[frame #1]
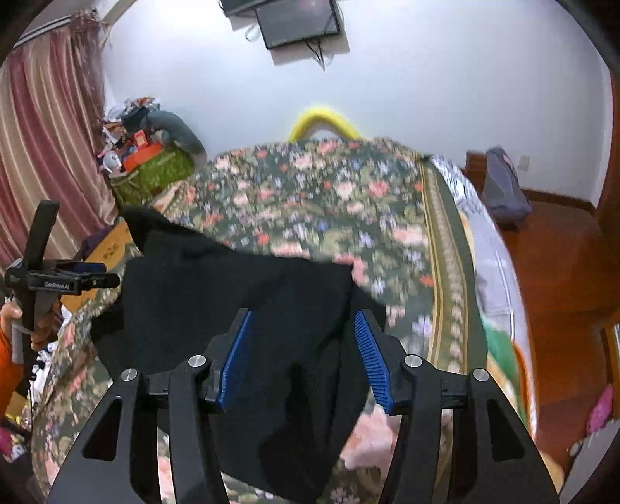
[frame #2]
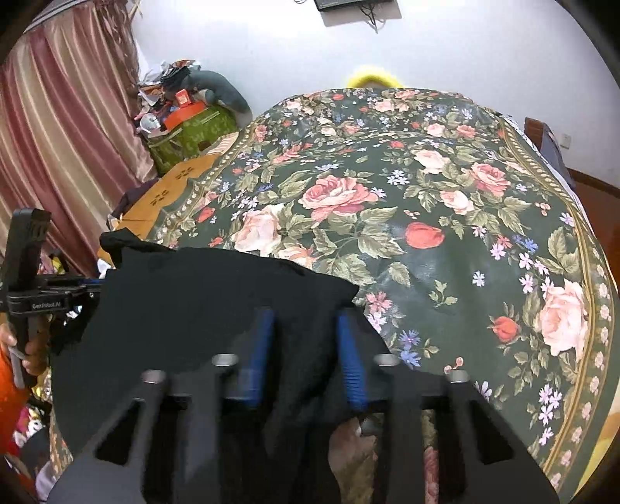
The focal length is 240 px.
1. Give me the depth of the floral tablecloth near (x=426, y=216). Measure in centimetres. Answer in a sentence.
It's roughly 15.8 cm from the lens.
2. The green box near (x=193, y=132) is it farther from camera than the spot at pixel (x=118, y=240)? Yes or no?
yes
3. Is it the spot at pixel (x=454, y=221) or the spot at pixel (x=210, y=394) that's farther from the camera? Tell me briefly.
The spot at pixel (x=454, y=221), by depth.
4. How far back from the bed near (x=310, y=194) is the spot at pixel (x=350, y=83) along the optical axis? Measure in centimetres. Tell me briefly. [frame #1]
Just about 45.7 cm.
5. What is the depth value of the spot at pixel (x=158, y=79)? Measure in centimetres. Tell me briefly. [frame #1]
108.8 cm or so.
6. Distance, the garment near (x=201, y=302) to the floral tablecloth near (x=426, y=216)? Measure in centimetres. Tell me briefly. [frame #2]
Best guess: 16.9 cm.
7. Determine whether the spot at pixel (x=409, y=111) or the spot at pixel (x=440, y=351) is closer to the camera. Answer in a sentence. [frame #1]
The spot at pixel (x=440, y=351) is in front.
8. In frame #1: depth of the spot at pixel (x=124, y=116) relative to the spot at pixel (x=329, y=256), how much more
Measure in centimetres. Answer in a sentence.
I'd say 81.1 cm.
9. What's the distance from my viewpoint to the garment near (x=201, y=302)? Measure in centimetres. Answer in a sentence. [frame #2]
It's about 14.5 cm away.
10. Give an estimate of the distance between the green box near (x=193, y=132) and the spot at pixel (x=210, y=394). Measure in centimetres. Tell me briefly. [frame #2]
151.5 cm
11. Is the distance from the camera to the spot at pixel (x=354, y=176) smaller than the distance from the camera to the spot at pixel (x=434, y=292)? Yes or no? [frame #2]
no
